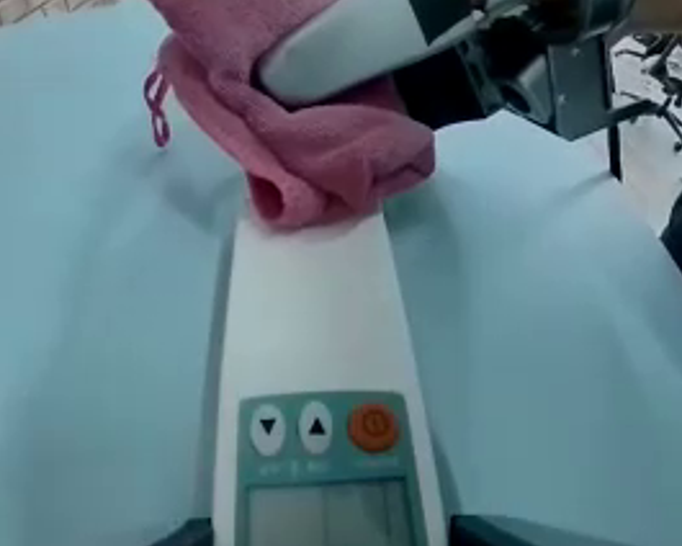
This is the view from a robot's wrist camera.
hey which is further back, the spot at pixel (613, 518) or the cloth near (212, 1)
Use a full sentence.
Of the spot at pixel (613, 518) and the cloth near (212, 1), the one sitting further away is the cloth near (212, 1).

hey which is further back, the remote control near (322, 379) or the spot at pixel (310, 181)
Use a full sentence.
Of the remote control near (322, 379) and the spot at pixel (310, 181), the one sitting further away is the spot at pixel (310, 181).

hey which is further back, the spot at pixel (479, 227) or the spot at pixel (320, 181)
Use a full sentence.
Of the spot at pixel (479, 227) and the spot at pixel (320, 181), the one sitting further away is the spot at pixel (479, 227).

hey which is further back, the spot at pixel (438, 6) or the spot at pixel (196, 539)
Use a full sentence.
Of the spot at pixel (438, 6) and the spot at pixel (196, 539), the one sitting further away is the spot at pixel (438, 6).

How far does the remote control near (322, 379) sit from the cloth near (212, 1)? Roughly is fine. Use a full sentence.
Measured in 3D, the distance from the cloth near (212, 1) to the remote control near (322, 379) is 129 millimetres.

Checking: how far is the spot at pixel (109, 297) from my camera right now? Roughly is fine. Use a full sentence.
The spot at pixel (109, 297) appears at a camera distance of 134 millimetres.

